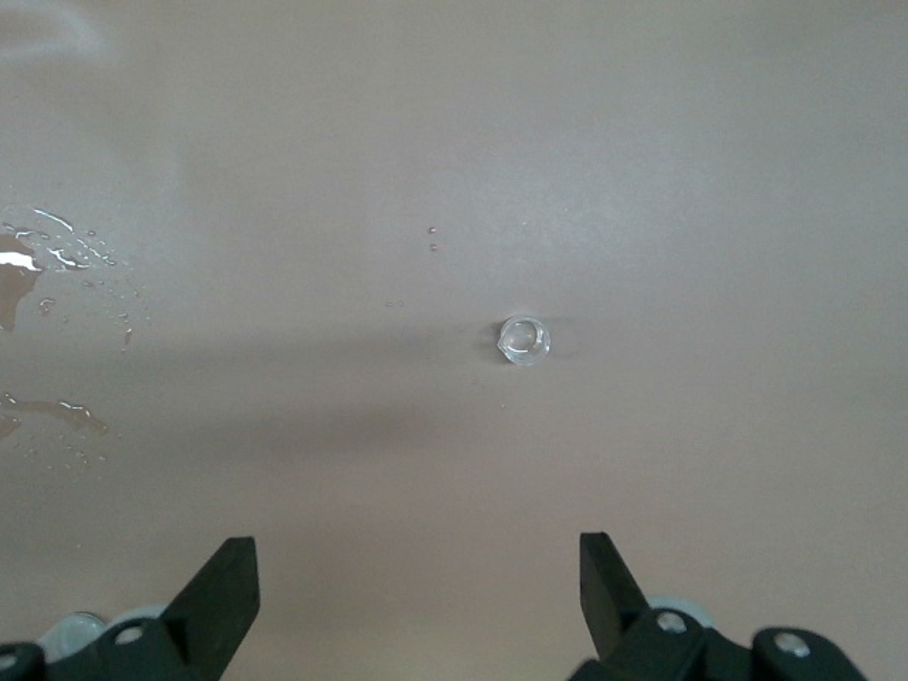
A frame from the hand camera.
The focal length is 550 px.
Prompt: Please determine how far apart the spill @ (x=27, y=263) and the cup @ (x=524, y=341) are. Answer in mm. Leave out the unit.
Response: 576

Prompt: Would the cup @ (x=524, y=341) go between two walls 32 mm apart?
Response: Nope

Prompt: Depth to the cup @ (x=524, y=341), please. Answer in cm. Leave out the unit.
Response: 62.7

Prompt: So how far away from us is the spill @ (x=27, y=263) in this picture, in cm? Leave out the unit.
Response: 62.3

